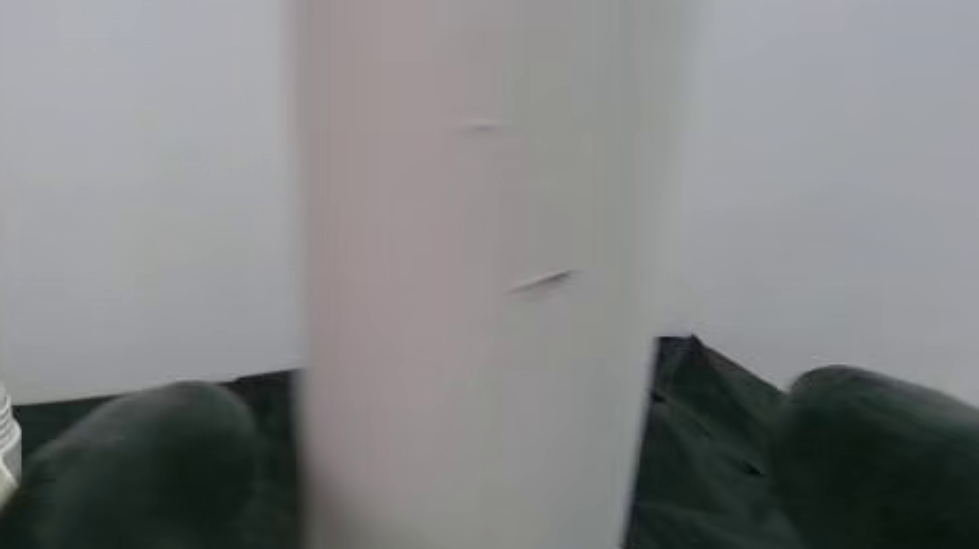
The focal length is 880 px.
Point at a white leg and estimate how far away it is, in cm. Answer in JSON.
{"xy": [477, 395], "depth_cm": 8.1}
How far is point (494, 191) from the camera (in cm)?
7.2
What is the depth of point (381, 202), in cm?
7.5
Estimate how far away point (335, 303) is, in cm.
8.4
